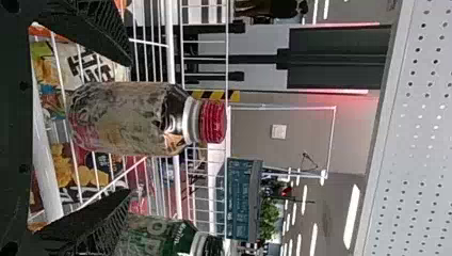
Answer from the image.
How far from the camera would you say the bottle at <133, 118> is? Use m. 0.18
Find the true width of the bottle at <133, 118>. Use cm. 6
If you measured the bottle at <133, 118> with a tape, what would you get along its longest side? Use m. 0.13
